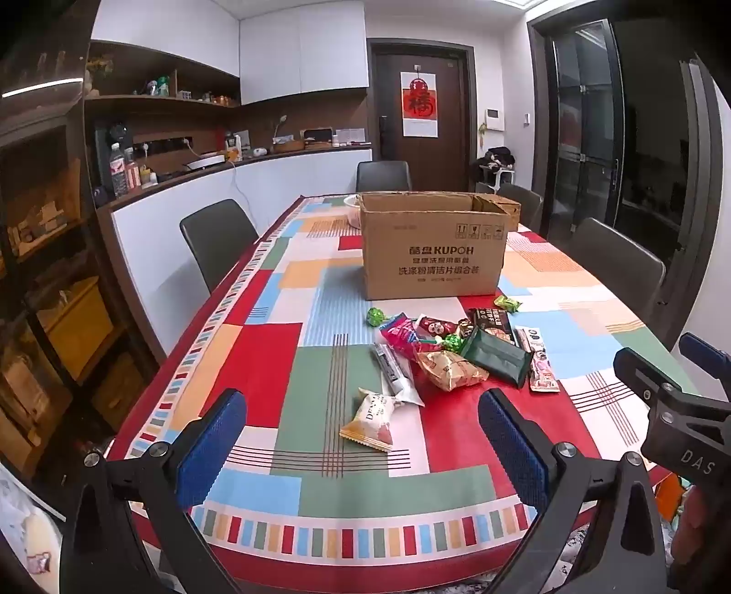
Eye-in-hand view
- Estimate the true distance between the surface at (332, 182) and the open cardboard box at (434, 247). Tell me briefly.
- Around 187.5 centimeters, point to point.
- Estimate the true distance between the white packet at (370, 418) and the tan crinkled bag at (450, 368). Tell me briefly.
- Around 9.4 centimeters, point to point.
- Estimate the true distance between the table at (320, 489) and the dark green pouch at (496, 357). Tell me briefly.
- Around 23.7 centimeters, point to point.
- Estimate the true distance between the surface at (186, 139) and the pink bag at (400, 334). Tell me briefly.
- Around 204.3 centimeters, point to point.
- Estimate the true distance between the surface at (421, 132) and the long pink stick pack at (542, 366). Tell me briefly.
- Around 256.1 centimeters, point to point.
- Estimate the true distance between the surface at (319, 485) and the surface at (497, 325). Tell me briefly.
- Around 30.2 centimeters, point to point.
